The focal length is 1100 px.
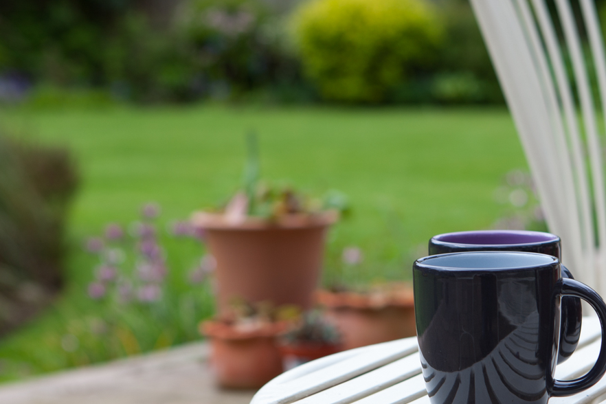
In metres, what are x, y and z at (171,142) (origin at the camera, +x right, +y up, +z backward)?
(-1.03, 0.47, -8.79)

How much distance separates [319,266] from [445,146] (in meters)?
4.64

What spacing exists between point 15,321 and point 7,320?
50 mm

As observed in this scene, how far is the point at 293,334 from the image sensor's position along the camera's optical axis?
9.54 ft

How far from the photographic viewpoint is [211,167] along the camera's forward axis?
7275mm

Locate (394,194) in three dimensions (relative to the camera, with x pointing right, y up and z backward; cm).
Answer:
(51, 4, -605)

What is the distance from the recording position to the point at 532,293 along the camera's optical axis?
73 cm

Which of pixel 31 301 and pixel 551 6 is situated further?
pixel 551 6

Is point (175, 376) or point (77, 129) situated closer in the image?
point (175, 376)

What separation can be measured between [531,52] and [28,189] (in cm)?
294

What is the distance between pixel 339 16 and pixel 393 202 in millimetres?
6317

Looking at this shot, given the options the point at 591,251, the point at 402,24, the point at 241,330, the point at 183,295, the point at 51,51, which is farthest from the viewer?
the point at 51,51

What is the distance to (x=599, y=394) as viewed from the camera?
880mm

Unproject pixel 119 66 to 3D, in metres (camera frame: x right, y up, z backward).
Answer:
(-2.18, 1.62, -13.44)

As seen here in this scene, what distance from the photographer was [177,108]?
11.9 metres

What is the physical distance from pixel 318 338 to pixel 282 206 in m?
0.62

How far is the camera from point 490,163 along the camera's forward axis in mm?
7008

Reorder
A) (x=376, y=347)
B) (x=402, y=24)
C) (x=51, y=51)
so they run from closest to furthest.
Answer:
(x=376, y=347), (x=402, y=24), (x=51, y=51)

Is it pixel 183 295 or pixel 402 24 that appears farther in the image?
pixel 402 24

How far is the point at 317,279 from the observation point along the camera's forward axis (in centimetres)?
349

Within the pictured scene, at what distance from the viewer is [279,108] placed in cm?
1173

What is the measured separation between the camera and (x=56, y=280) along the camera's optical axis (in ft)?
14.9

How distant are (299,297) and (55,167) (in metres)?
1.66
